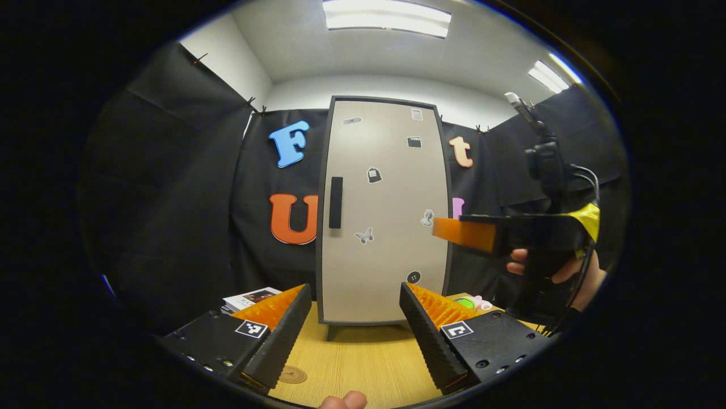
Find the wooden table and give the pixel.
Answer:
[363, 363]

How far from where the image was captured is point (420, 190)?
499 millimetres

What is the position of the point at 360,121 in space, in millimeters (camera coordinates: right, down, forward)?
(-3, -308, 527)

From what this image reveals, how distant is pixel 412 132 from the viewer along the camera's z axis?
0.531 m

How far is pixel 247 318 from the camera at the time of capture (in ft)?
0.247

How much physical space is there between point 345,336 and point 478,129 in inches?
69.42

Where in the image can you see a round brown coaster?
(292, 374)

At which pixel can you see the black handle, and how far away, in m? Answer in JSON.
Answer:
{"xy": [336, 202], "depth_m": 0.473}

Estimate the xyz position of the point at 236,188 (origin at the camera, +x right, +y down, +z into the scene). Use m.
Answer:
(-0.701, -0.110, 0.846)

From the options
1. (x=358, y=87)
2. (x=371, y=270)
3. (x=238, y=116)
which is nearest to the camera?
(x=371, y=270)

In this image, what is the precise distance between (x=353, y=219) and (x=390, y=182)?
15.6cm

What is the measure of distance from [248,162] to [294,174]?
310mm

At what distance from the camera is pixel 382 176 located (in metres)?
0.500

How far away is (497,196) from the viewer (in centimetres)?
105.0

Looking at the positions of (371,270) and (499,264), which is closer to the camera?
(371,270)

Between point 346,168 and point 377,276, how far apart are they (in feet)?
1.149

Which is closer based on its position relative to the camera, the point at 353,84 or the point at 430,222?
the point at 430,222

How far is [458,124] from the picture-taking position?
3.997ft

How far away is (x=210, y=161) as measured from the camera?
685mm

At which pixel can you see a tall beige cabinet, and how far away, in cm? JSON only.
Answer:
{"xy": [385, 216], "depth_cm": 48.5}

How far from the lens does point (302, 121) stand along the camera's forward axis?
3.437ft
